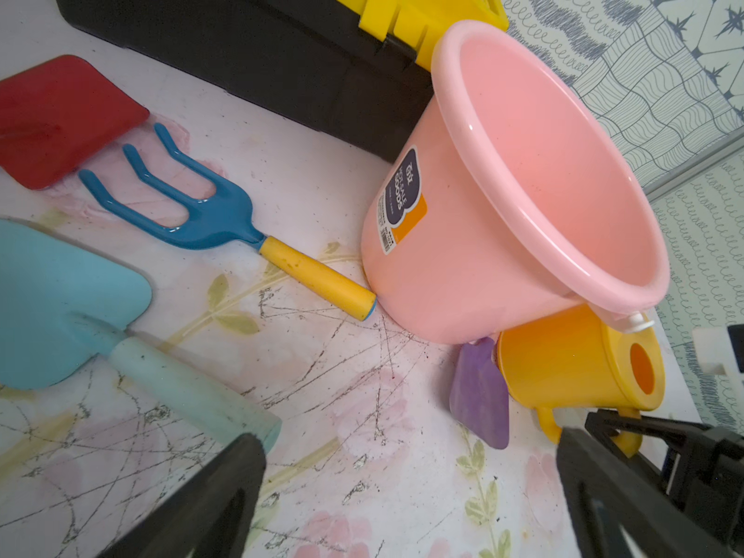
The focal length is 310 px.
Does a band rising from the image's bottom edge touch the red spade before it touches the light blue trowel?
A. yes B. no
B. no
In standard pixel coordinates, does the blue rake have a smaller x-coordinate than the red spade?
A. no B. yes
A. no
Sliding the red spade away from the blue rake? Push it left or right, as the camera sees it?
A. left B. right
A. left
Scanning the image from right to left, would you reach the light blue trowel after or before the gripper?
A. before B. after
B. after
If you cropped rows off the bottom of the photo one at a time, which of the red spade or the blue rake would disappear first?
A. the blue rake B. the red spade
A. the blue rake
